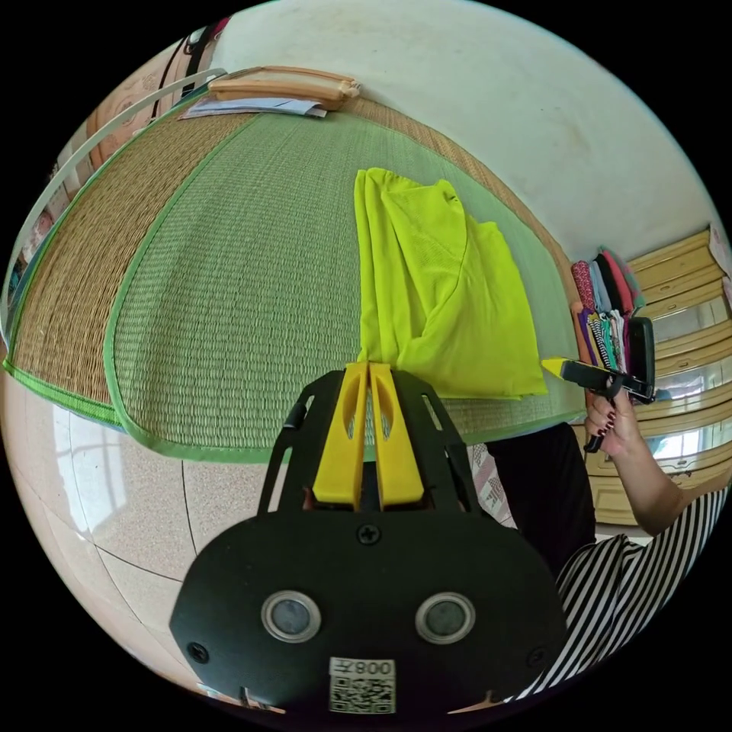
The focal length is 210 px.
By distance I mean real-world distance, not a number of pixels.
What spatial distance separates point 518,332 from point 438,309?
0.747 feet

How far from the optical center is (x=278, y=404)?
23.4cm

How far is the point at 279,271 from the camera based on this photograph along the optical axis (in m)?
0.263

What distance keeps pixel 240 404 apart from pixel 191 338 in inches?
4.01

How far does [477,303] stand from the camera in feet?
1.189

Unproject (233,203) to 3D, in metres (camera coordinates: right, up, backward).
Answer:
(-0.223, 0.274, -0.240)

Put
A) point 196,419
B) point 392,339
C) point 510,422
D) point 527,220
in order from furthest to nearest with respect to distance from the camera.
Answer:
1. point 527,220
2. point 510,422
3. point 392,339
4. point 196,419

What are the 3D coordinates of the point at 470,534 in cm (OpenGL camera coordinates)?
(2.7, -4.4, -4.5)

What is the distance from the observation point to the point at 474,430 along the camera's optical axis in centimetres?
36.0

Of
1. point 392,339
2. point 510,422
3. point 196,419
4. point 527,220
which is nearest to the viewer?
point 196,419

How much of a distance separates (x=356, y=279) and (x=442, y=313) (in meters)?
0.142

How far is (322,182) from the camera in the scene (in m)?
0.321

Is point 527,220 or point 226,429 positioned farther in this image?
point 527,220

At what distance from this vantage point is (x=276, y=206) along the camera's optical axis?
0.898ft

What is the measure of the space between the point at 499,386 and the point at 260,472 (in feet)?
3.221

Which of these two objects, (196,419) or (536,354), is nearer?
(196,419)

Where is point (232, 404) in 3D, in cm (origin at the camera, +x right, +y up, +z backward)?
(-15.6, -3.6, -21.1)

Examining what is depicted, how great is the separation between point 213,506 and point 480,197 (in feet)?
5.776

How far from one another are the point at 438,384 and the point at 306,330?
19.5 cm

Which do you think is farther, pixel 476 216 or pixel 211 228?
pixel 476 216

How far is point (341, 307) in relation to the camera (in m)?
0.293

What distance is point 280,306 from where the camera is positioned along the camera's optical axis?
0.838ft

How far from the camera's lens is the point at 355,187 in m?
0.346
